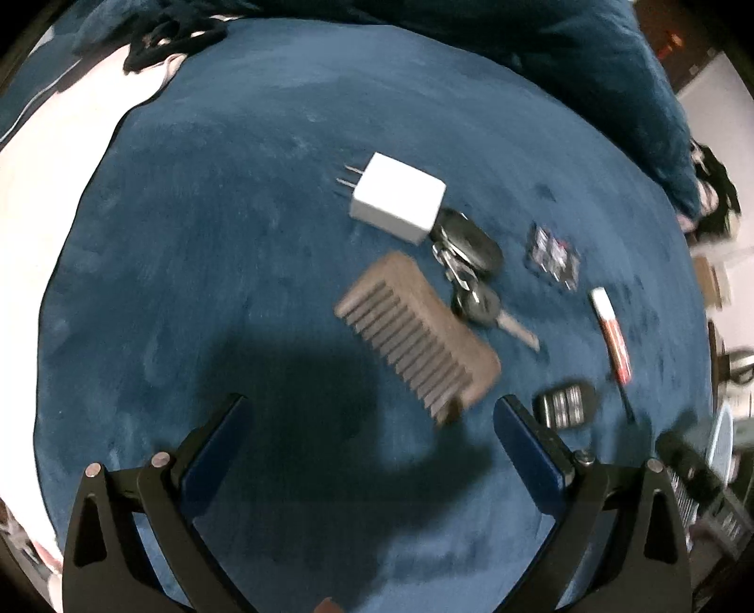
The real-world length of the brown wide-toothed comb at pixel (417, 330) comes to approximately 9.3 cm.
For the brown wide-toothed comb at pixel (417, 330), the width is 4.5 cm.
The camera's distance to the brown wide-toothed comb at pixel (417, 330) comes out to 15.0 cm.
